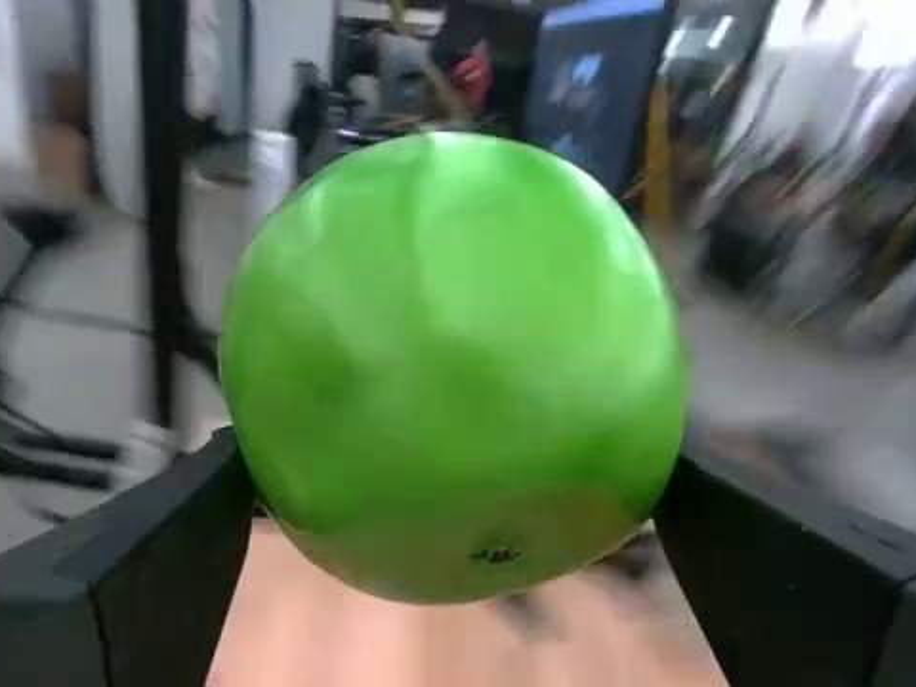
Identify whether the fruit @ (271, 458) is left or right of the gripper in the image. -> left
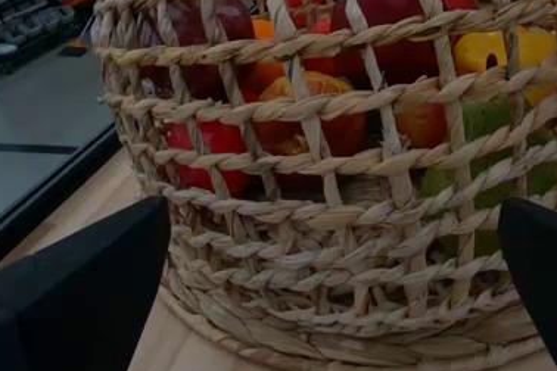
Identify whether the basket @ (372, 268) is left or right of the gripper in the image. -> right
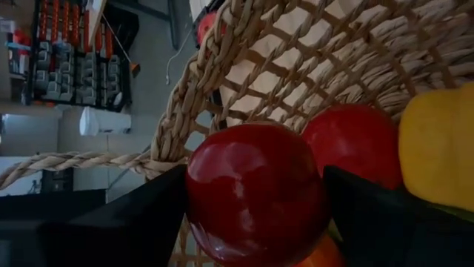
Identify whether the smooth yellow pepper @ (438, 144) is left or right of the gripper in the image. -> right
